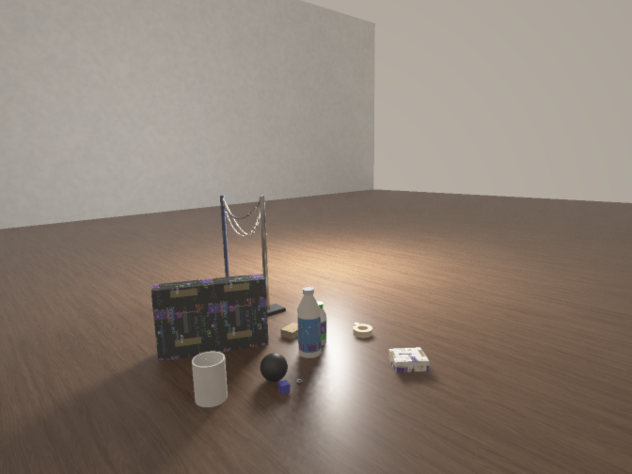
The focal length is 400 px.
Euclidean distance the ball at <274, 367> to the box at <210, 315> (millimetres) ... 261
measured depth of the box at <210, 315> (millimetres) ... 1093
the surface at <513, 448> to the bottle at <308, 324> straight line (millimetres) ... 521
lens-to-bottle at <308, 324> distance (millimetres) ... 1062
